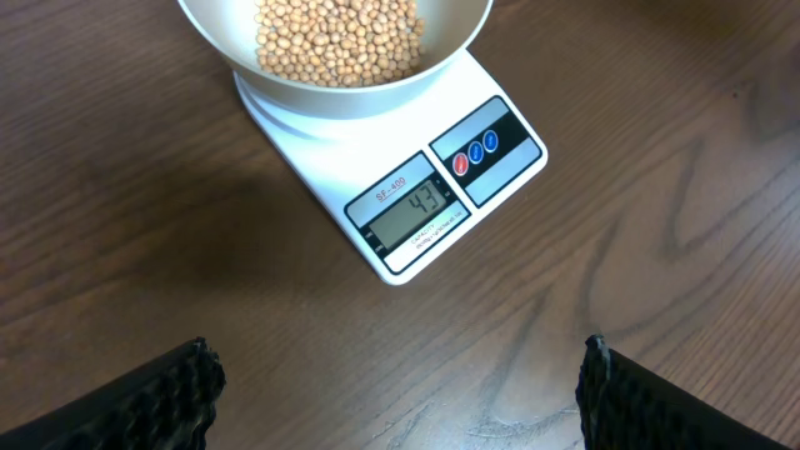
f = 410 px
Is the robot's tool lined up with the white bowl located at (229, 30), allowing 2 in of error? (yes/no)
no
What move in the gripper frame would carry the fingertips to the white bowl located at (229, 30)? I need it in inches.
4.1 in left, 2.8 in up, 7.7 in forward
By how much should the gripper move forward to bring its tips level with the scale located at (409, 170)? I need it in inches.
approximately 7.4 in
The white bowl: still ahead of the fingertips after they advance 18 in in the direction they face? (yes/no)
no
